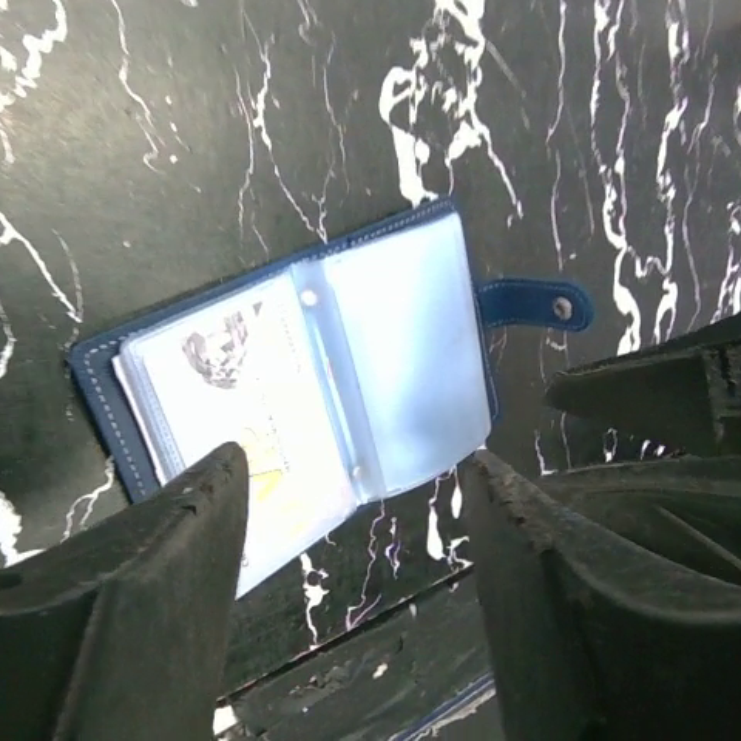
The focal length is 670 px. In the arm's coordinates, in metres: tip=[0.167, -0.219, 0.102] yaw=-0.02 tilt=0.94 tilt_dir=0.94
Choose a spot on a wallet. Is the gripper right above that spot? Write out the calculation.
Wallet: at (315, 362)
Where the gripper would land: (208, 405)
Gap right in the picture ≈ 0.040 m
Gap up in the picture ≈ 0.010 m
Picture right, in the arm's axes = (cos(yaw), sin(yaw)) = (cos(-0.02), sin(-0.02)) = (1.000, -0.020)
Picture up, in the arm's axes = (-sin(yaw), cos(yaw)) = (0.020, 1.000)
Move = gap right × picture right + gap up × picture up = 0.040 × (1.000, -0.020) + 0.010 × (0.020, 1.000) = (0.040, 0.009) m
Goal = tip + move = (0.167, -0.219) + (0.040, 0.009) = (0.207, -0.210) m
Distance to move = √(0.040² + 0.009²) = 0.041 m
Lined up (within 0.02 m)? 0.041 ≥ 0.02, so no
